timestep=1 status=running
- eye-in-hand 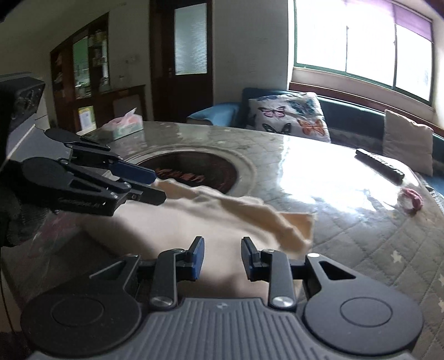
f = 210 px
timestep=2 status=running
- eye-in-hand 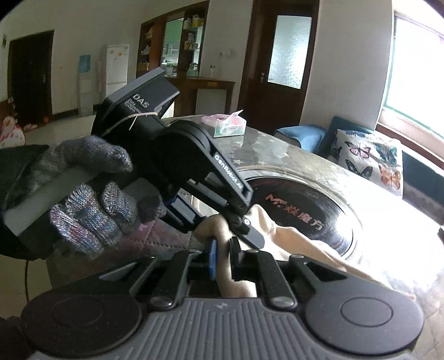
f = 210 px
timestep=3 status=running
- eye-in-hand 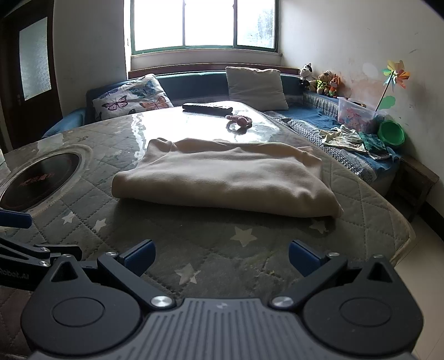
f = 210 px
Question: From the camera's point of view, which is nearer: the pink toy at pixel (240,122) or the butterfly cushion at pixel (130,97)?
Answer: The pink toy

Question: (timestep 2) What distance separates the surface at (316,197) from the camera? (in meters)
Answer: 0.39 m

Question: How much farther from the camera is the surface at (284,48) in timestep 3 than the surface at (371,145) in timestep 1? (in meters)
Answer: 0.88 m

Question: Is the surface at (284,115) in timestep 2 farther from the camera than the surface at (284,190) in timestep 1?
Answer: Yep

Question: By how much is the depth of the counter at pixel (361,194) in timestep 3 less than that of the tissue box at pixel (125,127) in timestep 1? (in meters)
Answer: 0.34 m

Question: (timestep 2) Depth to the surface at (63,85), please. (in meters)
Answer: 2.89 m

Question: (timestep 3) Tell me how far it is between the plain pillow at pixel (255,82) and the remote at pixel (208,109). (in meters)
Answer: 1.53 m

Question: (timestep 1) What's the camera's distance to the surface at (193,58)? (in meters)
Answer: 2.22 m

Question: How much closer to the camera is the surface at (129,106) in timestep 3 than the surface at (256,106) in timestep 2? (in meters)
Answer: 1.07 m

